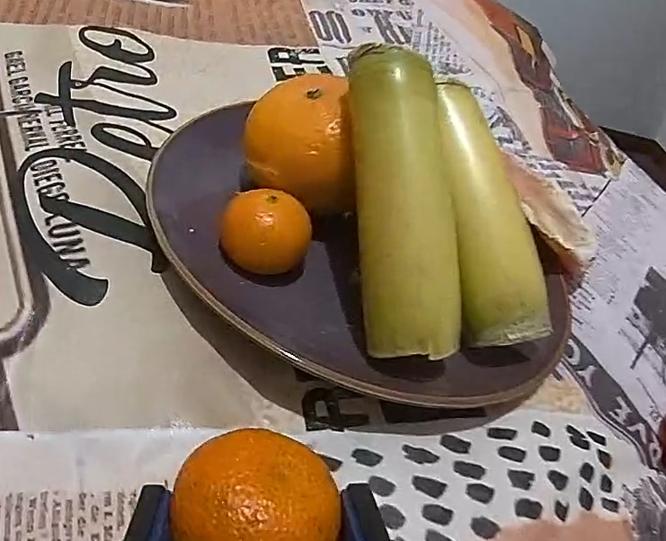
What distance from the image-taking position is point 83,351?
0.563 ft

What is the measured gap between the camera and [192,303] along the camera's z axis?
196 mm

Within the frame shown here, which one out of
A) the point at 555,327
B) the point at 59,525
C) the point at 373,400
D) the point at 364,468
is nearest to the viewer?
the point at 59,525

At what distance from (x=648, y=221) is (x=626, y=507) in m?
0.229

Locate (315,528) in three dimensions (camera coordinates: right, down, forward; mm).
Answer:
(-3, 52, 103)

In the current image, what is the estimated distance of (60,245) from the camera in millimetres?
197

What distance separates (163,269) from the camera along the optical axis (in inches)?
7.94

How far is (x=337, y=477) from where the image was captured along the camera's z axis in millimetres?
167

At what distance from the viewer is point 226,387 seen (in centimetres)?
18.1

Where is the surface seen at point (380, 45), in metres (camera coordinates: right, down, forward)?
(0.019, -0.082, 0.188)

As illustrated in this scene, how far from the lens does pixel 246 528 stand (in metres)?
0.098

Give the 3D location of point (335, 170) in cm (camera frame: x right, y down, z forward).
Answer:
(0.2, -3.9, 21.5)

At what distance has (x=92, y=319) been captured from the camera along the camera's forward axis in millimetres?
180

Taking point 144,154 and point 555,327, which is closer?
point 555,327

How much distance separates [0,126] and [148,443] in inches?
8.26

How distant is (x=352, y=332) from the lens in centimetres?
20.2

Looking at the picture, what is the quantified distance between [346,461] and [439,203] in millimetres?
91

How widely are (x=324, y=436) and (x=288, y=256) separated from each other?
0.066 meters

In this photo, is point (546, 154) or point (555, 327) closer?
point (555, 327)

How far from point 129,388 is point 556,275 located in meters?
0.201

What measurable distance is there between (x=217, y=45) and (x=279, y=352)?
12.22 inches

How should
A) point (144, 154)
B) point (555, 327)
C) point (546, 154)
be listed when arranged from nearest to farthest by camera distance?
point (555, 327)
point (144, 154)
point (546, 154)

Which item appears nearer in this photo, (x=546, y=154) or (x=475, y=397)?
(x=475, y=397)
